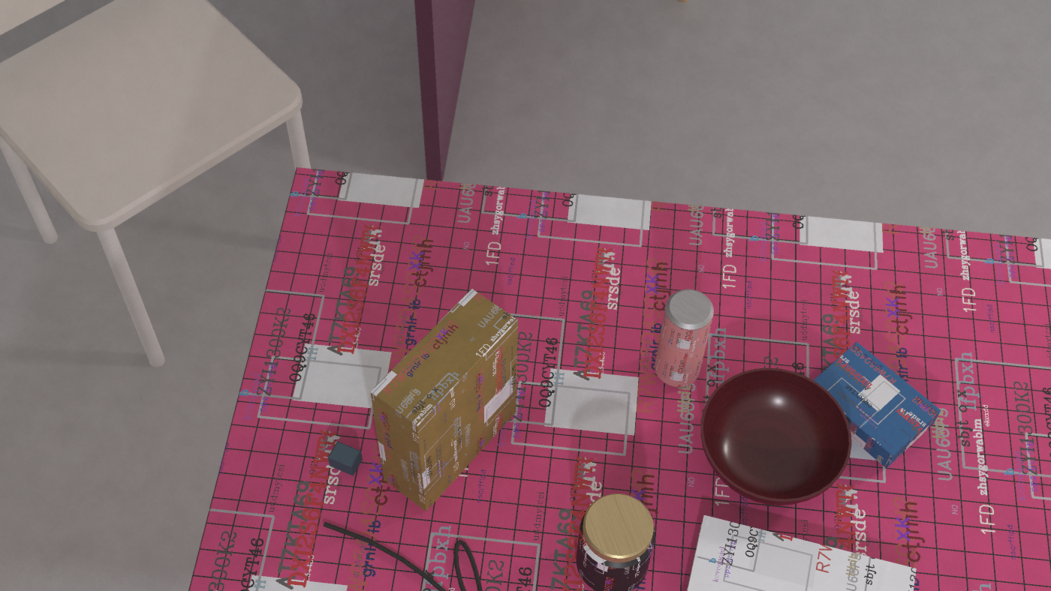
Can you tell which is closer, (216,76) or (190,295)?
(216,76)

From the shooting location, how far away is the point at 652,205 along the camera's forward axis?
69.41 inches

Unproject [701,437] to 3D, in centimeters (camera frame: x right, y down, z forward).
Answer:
(19.3, 15.6, 152.0)

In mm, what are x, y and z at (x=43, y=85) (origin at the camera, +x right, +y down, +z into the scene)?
(-828, -362, 2385)

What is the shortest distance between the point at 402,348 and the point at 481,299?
0.231 meters

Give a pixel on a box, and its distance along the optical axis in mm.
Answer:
(447, 398), 1384 mm

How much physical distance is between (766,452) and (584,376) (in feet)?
0.744

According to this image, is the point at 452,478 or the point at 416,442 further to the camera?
the point at 452,478

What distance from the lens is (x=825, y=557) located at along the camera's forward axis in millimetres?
1479

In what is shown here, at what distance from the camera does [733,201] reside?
285.0 cm

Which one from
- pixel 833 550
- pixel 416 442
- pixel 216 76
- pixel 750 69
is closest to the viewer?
pixel 416 442

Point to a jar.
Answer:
(615, 543)

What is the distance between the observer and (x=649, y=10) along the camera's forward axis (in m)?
3.147

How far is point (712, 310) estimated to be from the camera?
4.986 ft

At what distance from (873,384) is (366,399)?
1.909ft

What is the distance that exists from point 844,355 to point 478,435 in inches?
17.18

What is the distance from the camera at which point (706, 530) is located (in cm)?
149.4

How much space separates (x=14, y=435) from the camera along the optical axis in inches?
99.44

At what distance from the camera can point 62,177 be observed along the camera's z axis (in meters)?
2.275
